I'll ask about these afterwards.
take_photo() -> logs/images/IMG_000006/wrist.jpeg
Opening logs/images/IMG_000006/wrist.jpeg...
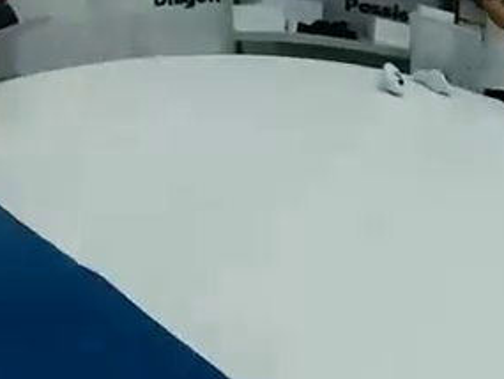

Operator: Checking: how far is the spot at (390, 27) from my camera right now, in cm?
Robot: 194.1 centimeters
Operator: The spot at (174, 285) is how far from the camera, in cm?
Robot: 22.9 centimeters
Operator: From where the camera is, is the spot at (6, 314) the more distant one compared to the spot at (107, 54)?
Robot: No
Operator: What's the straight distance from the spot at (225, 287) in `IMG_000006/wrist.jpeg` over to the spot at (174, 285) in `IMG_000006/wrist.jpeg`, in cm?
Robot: 3.3 centimeters
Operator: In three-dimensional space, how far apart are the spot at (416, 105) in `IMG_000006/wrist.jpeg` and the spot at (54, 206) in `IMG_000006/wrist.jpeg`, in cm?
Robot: 64.0 centimeters
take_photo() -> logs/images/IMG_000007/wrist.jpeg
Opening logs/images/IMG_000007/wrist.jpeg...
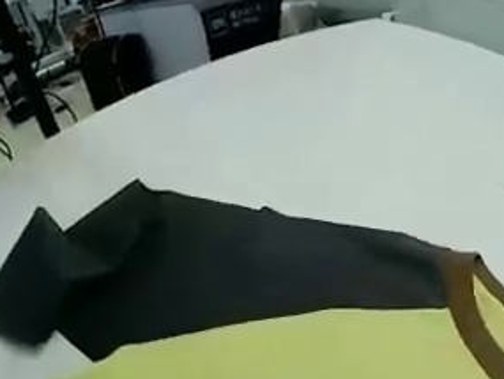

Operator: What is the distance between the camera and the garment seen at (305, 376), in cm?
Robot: 15.5 centimeters
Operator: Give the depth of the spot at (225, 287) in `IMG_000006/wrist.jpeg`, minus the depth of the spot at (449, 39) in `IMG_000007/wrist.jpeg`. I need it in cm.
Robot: -50.9 centimeters
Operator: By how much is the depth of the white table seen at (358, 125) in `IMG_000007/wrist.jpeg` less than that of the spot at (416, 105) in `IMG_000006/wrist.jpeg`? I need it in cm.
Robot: 30.4 centimeters
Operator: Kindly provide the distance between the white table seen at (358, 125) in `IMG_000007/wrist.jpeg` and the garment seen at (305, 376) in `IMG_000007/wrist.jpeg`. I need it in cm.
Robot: 26.8 centimeters
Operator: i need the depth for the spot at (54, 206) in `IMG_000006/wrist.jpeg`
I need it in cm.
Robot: 31.4 centimeters
